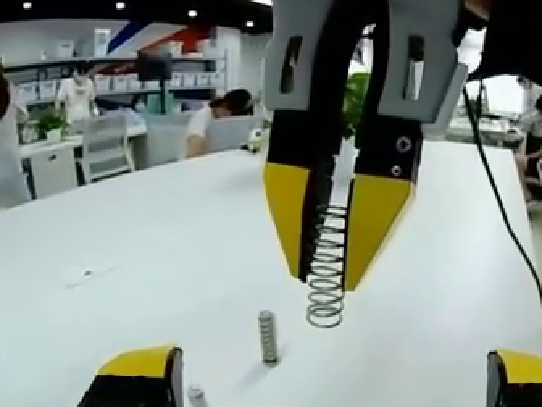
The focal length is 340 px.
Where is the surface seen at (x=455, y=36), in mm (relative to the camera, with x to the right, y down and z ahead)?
(66, -64, 103)

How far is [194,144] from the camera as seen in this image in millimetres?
1875

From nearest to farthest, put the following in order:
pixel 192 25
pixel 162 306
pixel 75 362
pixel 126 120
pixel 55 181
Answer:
pixel 75 362
pixel 162 306
pixel 55 181
pixel 126 120
pixel 192 25

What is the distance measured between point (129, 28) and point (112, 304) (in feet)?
20.786

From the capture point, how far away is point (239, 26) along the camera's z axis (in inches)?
258.42

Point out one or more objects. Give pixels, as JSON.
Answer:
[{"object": "steel spring", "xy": [326, 288]}]

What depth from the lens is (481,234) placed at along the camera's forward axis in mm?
528

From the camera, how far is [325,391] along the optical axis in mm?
258

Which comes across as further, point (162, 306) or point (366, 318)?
point (162, 306)

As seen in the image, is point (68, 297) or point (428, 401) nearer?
point (428, 401)

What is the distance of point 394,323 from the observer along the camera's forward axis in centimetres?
33.5

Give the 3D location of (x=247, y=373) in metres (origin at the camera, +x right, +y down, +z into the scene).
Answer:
(-0.028, 0.155, 0.287)

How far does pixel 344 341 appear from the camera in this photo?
0.320 metres

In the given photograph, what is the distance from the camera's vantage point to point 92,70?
4.770 metres

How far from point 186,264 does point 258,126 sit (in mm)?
1277

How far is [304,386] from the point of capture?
0.266 m

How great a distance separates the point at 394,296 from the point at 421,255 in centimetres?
12.6

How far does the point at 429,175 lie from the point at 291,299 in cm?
76.6
